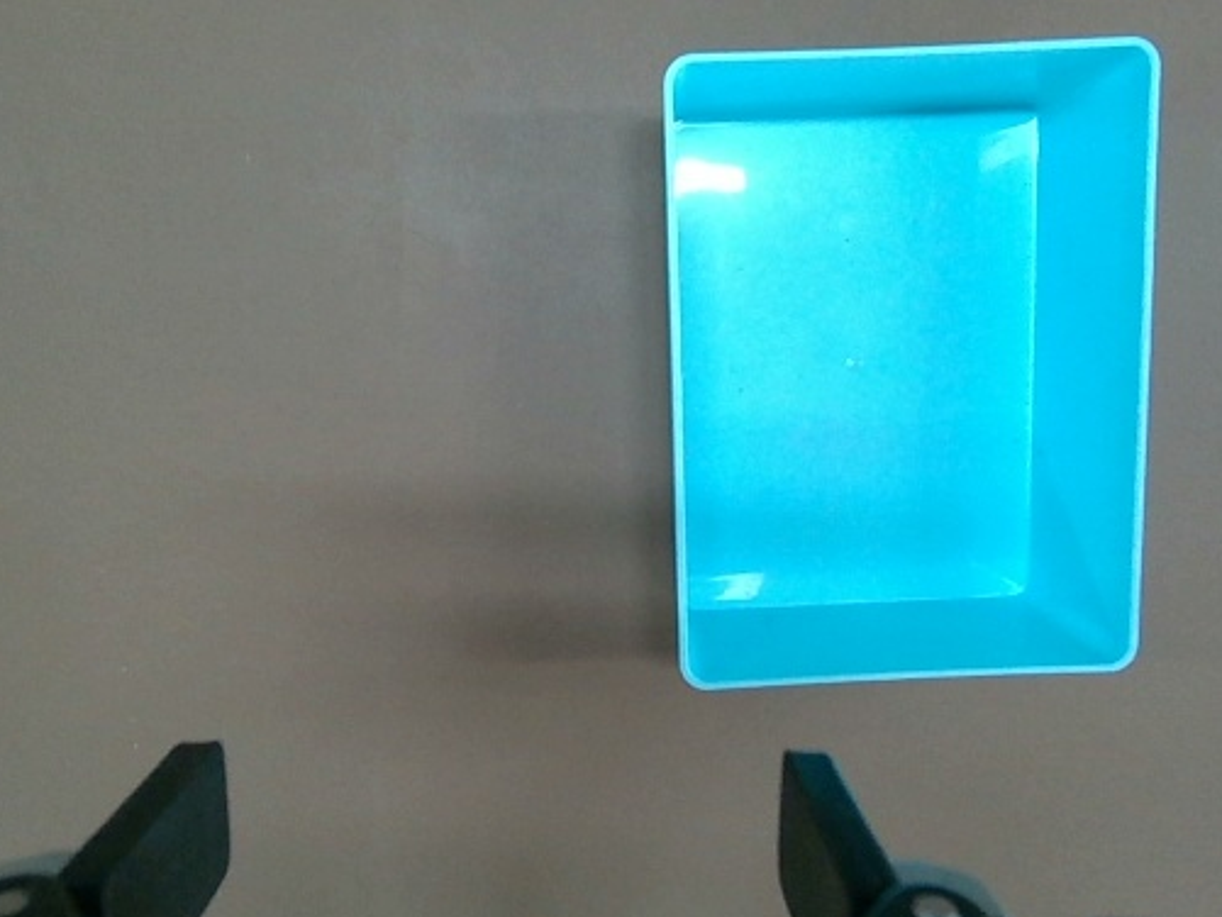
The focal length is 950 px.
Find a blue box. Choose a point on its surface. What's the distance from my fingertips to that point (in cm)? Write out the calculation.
Where the fingertips would meet: pixel (512, 774), depth ≈ 16.4 cm
Blue box: pixel (1093, 330), depth ≈ 51.3 cm
Forward = object depth − fingertip depth = 51.3 − 16.4 = 34.9 cm
Right of the fingertips ≈ 29.5 cm
Down from the fingertips ≈ -11.5 cm
Distance = √(forward² + right² + down²) = √(34.9² + 29.5² + (-11.5)²) = 47.1 cm
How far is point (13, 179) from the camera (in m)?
0.56
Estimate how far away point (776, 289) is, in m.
0.57
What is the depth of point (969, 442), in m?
0.58
